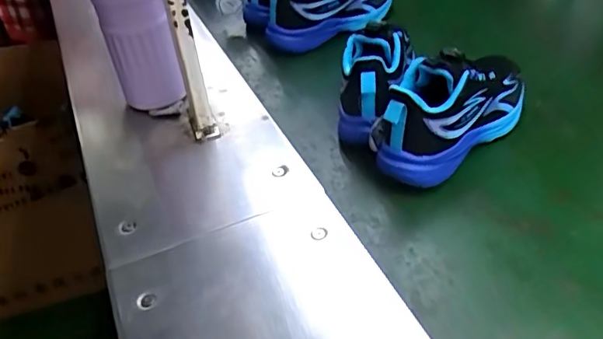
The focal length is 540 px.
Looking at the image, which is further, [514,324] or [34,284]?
[34,284]

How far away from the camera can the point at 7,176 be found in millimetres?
1145

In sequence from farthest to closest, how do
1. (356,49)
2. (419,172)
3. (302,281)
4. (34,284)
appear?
(34,284), (356,49), (419,172), (302,281)

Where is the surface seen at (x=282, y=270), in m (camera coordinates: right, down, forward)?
(-0.018, 0.098, 0.521)

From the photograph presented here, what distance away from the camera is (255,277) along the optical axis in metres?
0.505

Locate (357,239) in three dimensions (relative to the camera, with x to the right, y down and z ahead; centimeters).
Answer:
(5.8, 7.1, 55.2)

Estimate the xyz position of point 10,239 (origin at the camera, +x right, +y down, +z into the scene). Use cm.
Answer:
(-65.3, 15.8, 120.7)

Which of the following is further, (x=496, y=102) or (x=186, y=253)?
(x=496, y=102)

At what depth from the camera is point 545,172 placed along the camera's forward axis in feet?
2.060

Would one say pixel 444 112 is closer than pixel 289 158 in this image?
Yes

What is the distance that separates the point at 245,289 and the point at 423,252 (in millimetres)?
180

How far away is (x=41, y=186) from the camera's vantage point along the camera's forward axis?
46.16 inches

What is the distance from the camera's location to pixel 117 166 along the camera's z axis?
691 mm

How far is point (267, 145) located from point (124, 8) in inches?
10.07

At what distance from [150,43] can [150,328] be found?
0.351 metres

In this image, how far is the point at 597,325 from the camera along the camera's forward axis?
0.475 metres

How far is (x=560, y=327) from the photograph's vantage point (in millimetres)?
475

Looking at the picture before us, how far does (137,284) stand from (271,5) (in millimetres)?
499

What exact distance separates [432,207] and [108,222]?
1.162 feet

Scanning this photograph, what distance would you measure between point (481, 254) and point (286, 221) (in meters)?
0.196

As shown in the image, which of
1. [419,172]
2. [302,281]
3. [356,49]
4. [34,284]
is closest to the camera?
[302,281]

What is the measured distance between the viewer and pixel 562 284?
50.9 centimetres

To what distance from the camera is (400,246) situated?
21.60 inches
